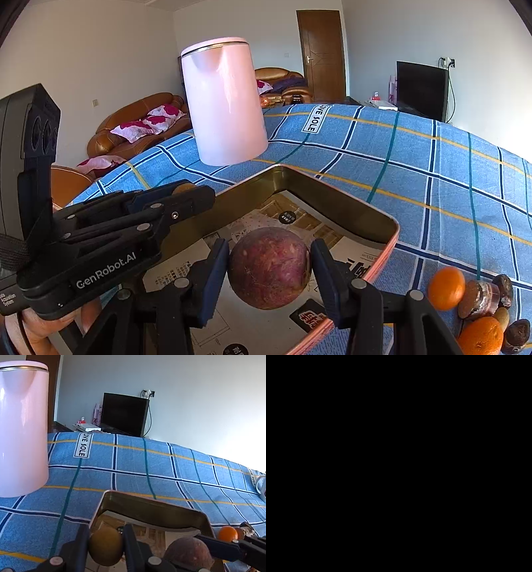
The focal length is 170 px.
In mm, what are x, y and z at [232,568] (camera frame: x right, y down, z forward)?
(155, 141, 174)

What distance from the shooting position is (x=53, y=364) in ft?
10.901

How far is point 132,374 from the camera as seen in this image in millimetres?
1882

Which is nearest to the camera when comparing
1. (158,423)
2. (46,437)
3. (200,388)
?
(46,437)

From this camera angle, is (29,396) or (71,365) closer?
(29,396)

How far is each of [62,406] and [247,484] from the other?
4036 mm

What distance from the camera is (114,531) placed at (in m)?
0.104

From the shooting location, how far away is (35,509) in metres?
0.202

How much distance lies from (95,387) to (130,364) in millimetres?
878

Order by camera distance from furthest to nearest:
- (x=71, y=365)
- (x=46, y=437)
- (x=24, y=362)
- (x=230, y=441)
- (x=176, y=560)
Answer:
(x=71, y=365) → (x=230, y=441) → (x=46, y=437) → (x=24, y=362) → (x=176, y=560)

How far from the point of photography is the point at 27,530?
0.533 ft

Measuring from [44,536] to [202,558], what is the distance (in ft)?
0.566

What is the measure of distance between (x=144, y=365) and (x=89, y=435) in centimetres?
171.6

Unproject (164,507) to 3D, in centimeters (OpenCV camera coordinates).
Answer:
(4.4, 5.9, 21.8)

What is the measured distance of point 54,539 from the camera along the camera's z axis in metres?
0.164

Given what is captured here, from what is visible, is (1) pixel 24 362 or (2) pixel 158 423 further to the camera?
(2) pixel 158 423

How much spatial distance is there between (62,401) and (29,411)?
13.143 feet

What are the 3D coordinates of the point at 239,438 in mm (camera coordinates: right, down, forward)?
(868, -231, 1132)

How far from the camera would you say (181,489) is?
0.368m

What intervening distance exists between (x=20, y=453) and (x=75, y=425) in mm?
2230

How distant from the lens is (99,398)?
2.459m

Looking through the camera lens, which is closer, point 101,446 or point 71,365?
point 101,446

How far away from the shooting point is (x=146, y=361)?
5.544ft
